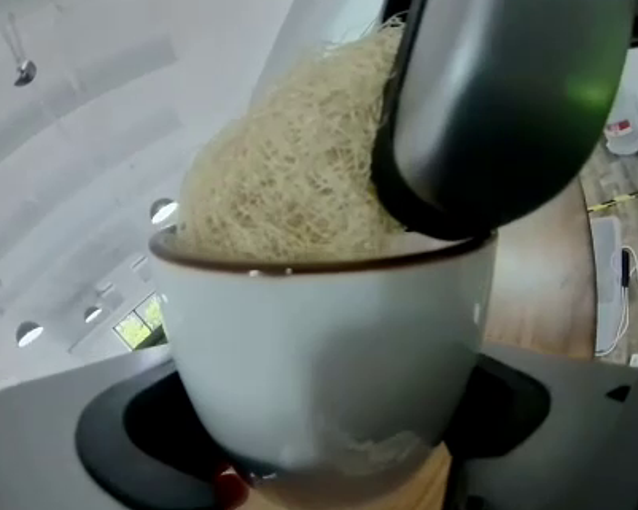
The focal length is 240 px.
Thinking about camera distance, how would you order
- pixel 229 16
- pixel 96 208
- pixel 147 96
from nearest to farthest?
pixel 229 16
pixel 147 96
pixel 96 208

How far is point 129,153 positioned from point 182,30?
2.096 m

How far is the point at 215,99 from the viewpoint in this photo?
8.177 feet

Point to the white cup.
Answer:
(330, 331)

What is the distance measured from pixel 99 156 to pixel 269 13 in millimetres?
3147

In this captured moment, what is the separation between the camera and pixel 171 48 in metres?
2.139

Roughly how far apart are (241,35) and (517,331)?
105.88 inches

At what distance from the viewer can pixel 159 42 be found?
1947mm

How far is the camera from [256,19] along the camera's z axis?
1.414 m

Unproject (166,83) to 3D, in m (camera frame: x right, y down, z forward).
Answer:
(-2.212, -2.402, 2.559)

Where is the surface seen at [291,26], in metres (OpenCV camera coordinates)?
(-0.223, -1.866, 1.445)

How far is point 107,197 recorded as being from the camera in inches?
127.94

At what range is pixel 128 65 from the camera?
1.905 meters

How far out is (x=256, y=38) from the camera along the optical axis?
156.8 centimetres

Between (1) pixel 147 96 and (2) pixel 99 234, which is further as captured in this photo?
(2) pixel 99 234

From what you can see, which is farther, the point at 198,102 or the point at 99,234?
the point at 99,234

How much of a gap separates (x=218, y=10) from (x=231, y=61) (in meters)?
0.534

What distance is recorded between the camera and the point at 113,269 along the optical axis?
175.49 inches
